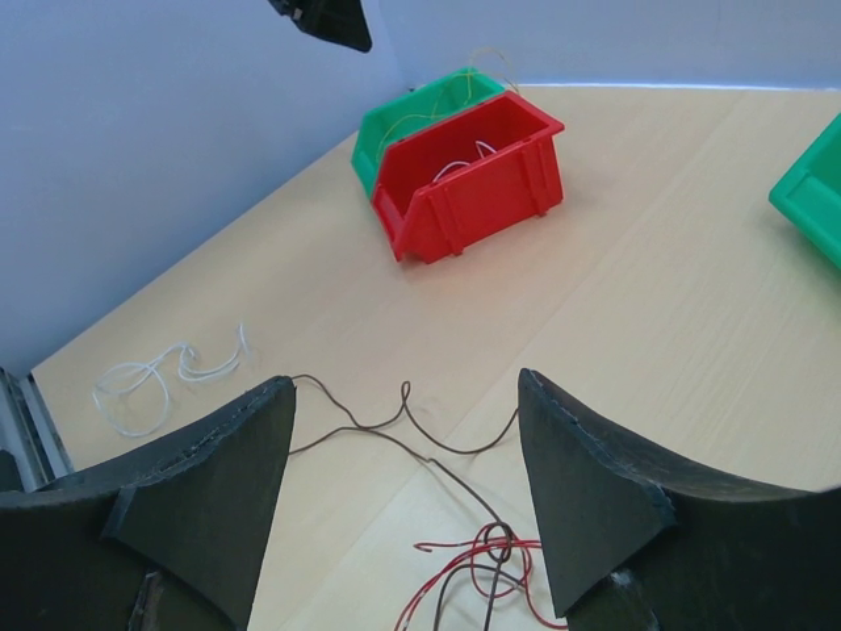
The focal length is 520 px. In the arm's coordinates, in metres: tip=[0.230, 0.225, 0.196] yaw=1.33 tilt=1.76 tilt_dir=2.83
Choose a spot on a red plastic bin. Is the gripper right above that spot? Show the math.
Red plastic bin: pixel (430, 217)
Spot straight below the gripper: (529, 621)
Offset right in the picture ~ -0.021 m
Offset up in the picture ~ 0.302 m
Picture right, in the arm's axes = (cos(yaw), sin(yaw)) = (cos(1.33), sin(1.33)) = (0.238, 0.971)
Picture up, in the arm's axes = (-sin(yaw), cos(yaw)) = (-0.971, 0.238)
Move = offset right * picture right + offset up * picture up = -0.021 * (0.238, 0.971) + 0.302 * (-0.971, 0.238) = (-0.298, 0.051) m
Goal = tip + move = (0.230, 0.225) + (-0.298, 0.051) = (-0.068, 0.276) m
Length of the move = sqrt((-0.298)**2 + 0.051**2) = 0.302 m
Lined up (within 0.02 m)? 0.302 >= 0.02, so no
